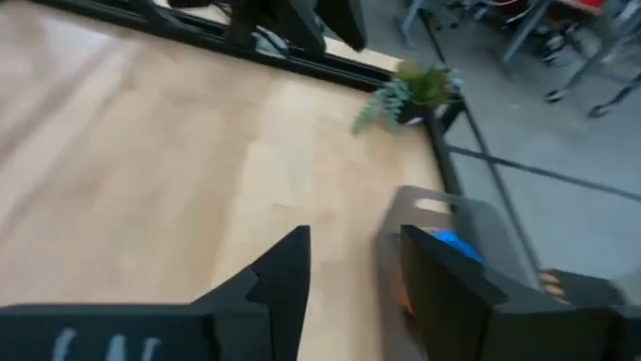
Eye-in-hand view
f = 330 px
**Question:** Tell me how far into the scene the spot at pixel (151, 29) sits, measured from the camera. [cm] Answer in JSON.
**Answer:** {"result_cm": 54.5}

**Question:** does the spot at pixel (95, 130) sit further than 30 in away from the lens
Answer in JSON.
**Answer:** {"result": false}

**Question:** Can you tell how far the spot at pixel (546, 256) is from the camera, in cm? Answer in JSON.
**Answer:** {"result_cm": 161.6}

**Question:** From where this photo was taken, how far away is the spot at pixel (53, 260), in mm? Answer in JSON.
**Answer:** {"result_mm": 285}

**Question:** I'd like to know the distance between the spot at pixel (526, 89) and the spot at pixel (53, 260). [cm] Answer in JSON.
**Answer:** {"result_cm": 351.5}

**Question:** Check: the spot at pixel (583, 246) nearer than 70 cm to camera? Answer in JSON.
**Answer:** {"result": false}

